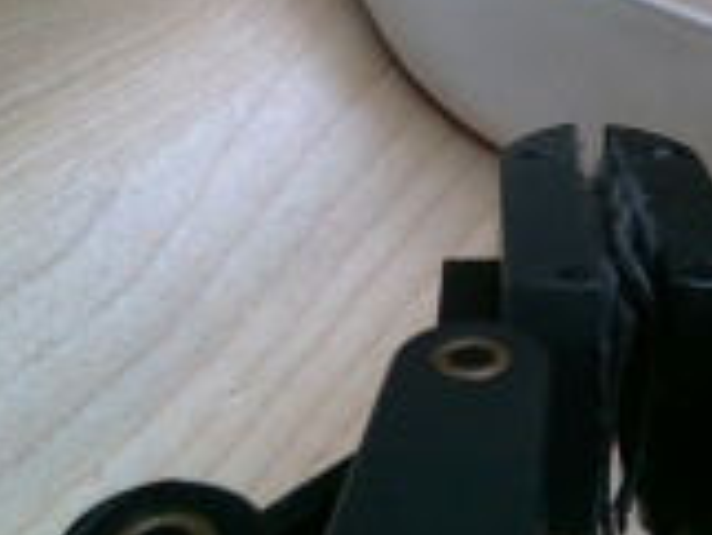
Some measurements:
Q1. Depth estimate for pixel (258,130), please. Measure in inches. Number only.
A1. 6.3

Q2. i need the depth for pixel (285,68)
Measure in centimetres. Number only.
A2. 16.5

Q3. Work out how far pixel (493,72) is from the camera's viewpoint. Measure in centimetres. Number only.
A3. 14.9

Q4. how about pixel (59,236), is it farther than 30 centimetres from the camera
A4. No

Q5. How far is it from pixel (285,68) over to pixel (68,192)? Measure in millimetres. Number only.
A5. 41

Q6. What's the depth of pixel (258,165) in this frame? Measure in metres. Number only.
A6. 0.158

